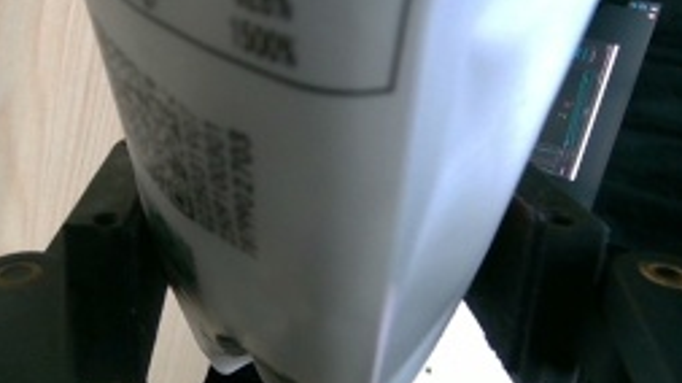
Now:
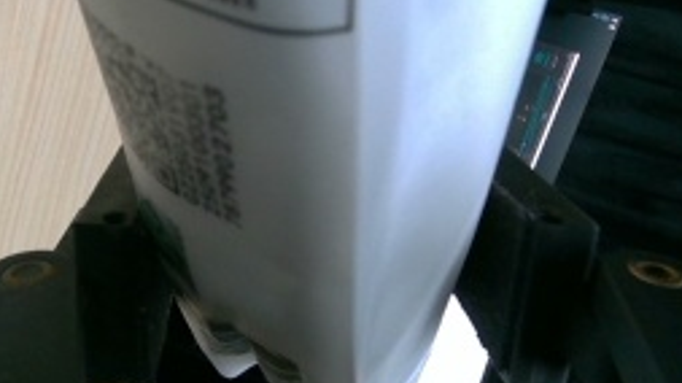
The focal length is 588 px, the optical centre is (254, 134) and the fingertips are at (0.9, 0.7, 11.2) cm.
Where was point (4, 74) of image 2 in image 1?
[55, 108]
